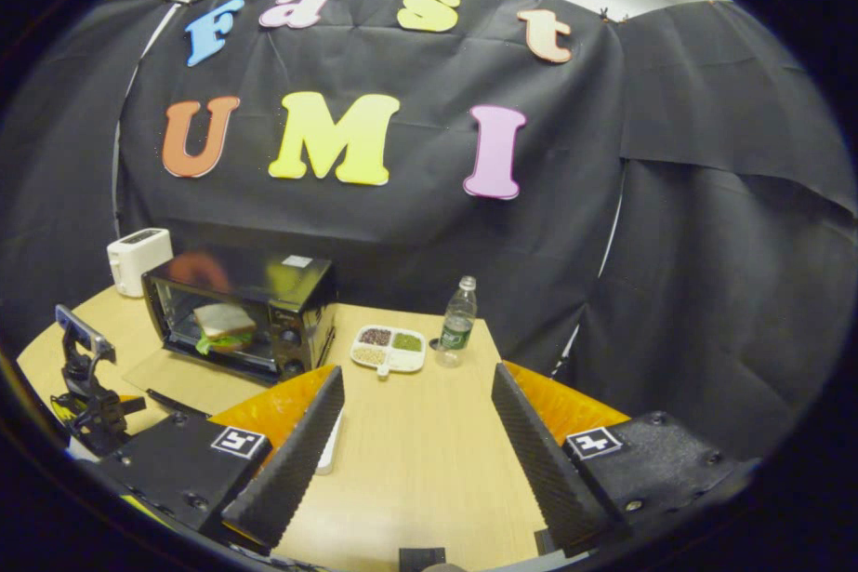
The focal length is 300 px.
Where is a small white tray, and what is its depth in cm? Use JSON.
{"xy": [400, 359], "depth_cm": 61.6}
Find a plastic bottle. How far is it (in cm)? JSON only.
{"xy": [462, 308], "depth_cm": 58.3}
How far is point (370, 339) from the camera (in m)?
0.679
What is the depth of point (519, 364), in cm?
98.5
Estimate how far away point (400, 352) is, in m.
0.641
